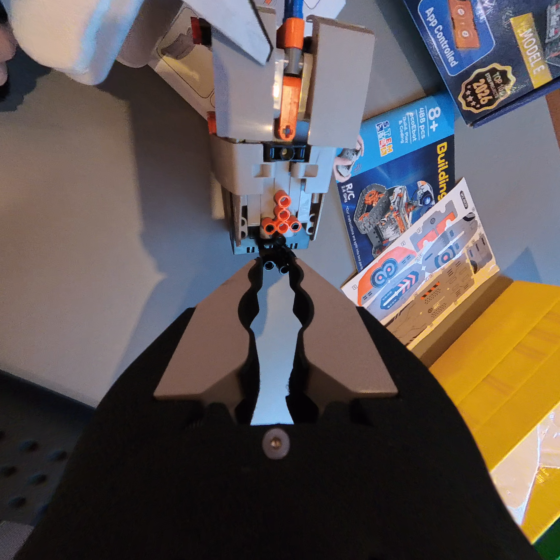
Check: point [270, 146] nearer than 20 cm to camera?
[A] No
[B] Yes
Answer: B
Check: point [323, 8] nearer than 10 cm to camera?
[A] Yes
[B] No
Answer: B
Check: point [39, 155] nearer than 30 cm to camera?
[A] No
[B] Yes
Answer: B
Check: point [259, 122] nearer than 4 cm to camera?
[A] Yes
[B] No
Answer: B
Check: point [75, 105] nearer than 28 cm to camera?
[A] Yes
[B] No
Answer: A
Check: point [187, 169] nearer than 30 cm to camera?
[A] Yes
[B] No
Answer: A
